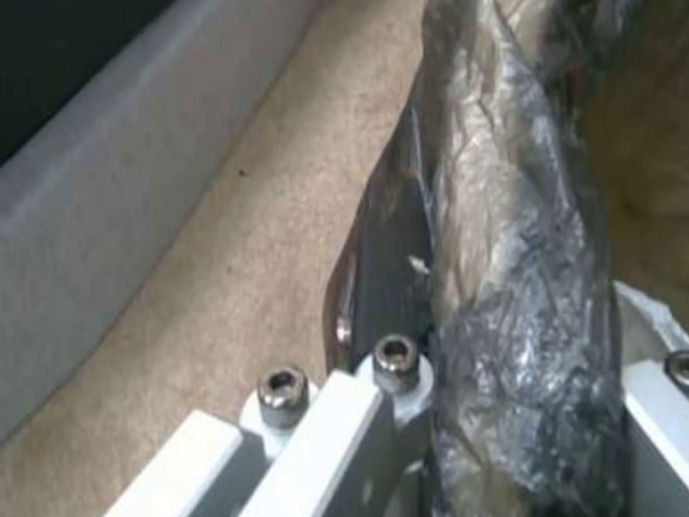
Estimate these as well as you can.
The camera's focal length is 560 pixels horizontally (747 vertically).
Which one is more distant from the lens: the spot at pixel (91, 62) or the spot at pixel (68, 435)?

spot at pixel (68, 435)

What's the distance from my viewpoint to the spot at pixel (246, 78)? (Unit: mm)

739

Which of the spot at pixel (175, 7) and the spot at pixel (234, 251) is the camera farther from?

spot at pixel (234, 251)

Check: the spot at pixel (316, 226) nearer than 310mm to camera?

no

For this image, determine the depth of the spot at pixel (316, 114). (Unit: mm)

793

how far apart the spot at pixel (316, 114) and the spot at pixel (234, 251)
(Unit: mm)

206

